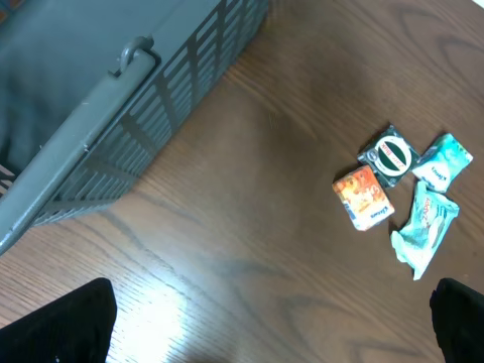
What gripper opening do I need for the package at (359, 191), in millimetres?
I'd put it at 53 millimetres.
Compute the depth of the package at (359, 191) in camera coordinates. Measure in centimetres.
Maybe 43.0 centimetres.
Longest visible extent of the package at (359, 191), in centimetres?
7.6 centimetres, roughly.
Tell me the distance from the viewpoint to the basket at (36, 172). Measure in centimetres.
It's roughly 14.4 centimetres from the lens.
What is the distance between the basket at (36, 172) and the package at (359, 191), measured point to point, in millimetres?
Around 362 millimetres, point to point.
